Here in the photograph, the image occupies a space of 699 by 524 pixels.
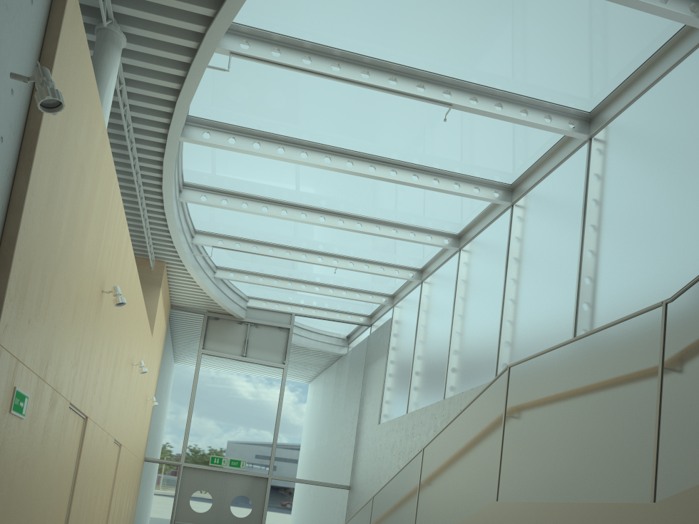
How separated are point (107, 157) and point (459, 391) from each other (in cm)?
584

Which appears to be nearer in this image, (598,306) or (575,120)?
(598,306)

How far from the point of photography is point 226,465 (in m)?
13.0

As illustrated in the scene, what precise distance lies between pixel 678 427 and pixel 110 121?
6.58 m

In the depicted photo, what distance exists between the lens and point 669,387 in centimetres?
284

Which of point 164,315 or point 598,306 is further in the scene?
point 164,315

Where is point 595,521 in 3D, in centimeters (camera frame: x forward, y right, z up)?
(298, 131, -134)

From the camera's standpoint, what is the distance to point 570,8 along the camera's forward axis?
20.2ft

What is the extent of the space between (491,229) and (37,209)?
7079mm

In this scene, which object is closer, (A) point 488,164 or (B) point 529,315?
(B) point 529,315

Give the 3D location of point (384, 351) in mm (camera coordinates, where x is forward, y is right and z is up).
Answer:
(13420, 765, -1921)

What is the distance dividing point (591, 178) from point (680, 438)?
4928 mm

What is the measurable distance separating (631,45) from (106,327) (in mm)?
5690

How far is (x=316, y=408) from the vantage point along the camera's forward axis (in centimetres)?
1407

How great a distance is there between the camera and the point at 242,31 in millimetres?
6662

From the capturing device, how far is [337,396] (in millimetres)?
14306

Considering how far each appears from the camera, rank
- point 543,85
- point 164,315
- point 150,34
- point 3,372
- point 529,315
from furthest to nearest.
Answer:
point 164,315
point 529,315
point 543,85
point 150,34
point 3,372

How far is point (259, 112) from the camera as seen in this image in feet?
25.8

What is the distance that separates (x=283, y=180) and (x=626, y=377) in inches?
269

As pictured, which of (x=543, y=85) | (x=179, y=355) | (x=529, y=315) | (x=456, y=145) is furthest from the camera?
(x=179, y=355)

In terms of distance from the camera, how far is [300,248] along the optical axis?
11.6 metres

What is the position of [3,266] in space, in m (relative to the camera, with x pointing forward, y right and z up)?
(3.18, -1.74, -0.03)

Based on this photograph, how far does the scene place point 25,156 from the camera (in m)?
3.42
